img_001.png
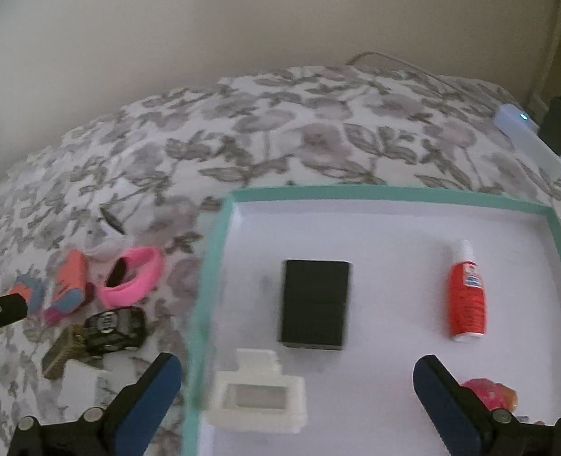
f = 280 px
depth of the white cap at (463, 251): 167 millimeters
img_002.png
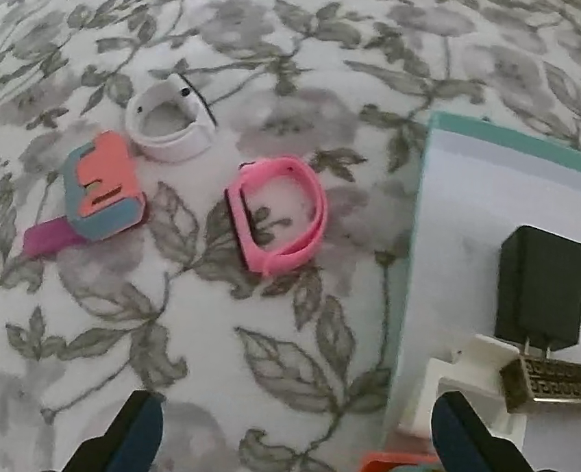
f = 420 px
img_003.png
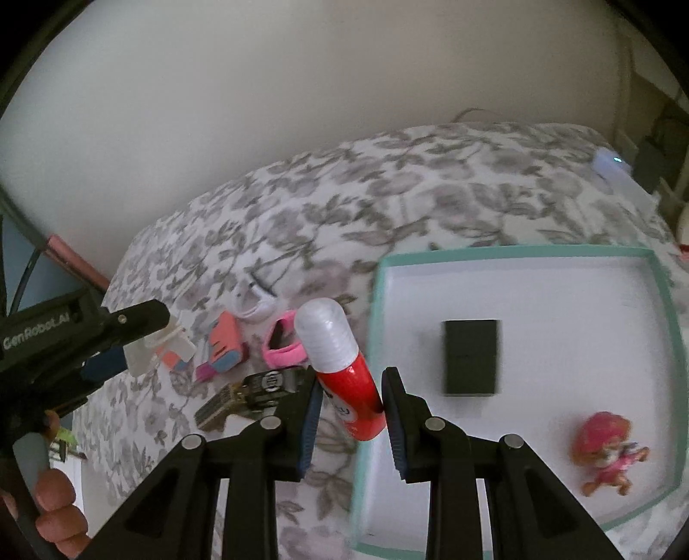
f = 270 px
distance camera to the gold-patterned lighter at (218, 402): 216 millimeters
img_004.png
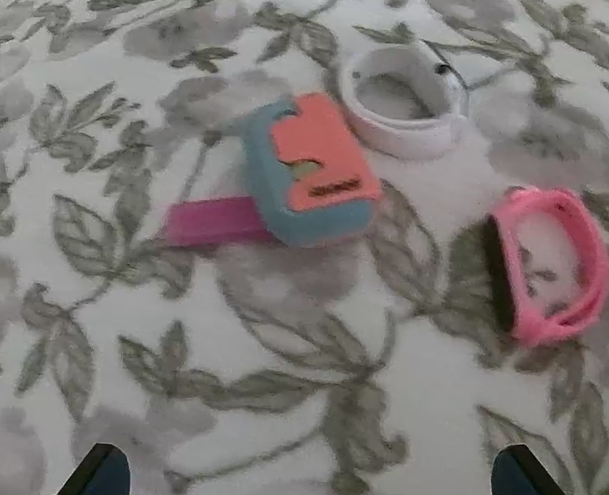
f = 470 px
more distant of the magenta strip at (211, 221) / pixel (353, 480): The magenta strip at (211, 221)
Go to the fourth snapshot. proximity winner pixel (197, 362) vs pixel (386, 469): Pixel (386, 469)
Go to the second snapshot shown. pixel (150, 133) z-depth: 249 millimeters
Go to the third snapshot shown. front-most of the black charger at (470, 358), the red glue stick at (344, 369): The red glue stick
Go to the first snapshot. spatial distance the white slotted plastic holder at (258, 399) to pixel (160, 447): 96 millimeters
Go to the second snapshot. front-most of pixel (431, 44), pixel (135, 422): Pixel (135, 422)
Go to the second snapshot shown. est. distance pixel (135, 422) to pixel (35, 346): 148 millimeters
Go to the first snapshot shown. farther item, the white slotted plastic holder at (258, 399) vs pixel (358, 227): Pixel (358, 227)
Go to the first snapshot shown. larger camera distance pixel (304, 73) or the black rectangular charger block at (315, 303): Pixel (304, 73)
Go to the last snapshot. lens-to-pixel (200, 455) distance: 152 millimeters
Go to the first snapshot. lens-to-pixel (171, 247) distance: 232 millimeters
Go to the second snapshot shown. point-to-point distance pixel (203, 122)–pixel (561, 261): 197 millimeters
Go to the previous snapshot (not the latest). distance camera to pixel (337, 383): 93 millimeters
